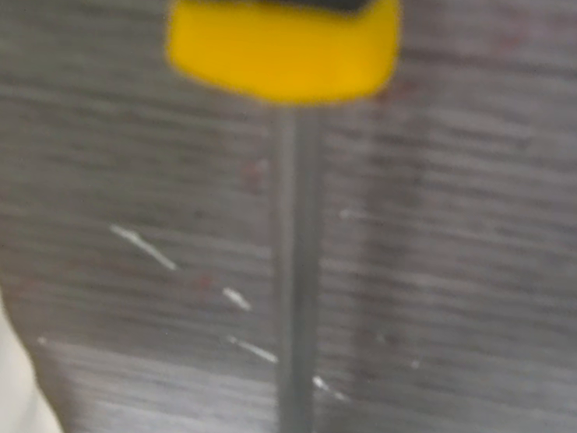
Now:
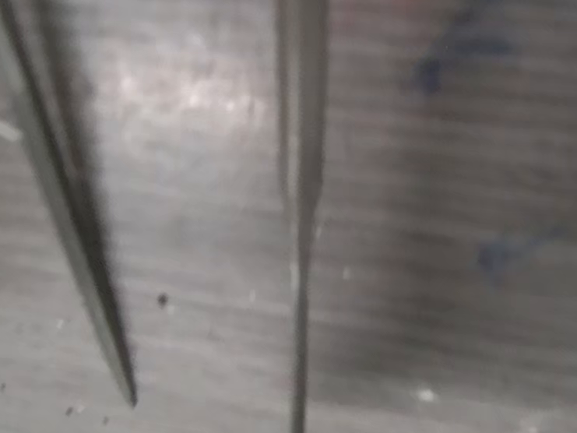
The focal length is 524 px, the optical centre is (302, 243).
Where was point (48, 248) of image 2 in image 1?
out of view
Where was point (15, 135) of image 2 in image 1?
[274, 360]
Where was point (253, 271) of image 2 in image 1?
out of view
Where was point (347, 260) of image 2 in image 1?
out of view
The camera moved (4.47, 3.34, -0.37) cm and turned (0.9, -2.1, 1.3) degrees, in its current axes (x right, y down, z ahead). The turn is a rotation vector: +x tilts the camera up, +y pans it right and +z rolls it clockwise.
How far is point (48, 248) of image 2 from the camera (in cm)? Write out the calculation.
Match in image 1: out of view, so can't triangulate
Estimated depth ≈ 9.6 cm
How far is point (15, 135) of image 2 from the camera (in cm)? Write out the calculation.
Match in image 1: (274, 360)
Lens distortion: small, but non-square pixels can throw off triangulation
Estimated depth ≈ 8.1 cm
